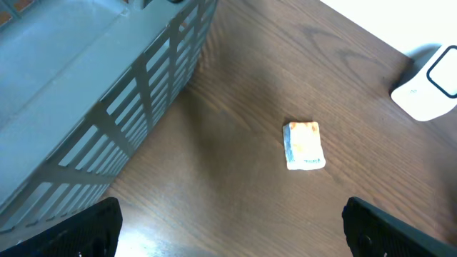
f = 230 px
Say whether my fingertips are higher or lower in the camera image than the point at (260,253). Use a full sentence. In the camera image, the fingertips appear higher than the point at (260,253).
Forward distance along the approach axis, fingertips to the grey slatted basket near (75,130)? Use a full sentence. For the fingertips to be even with the grey slatted basket near (75,130), the arm must advance 3.2 centimetres.
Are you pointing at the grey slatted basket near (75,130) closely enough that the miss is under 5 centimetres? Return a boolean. false
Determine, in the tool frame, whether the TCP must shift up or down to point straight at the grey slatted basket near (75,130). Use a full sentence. To aim directly at the grey slatted basket near (75,130), the end effector must shift, in its own frame, up.
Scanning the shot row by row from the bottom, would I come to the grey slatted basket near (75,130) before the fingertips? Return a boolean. False.
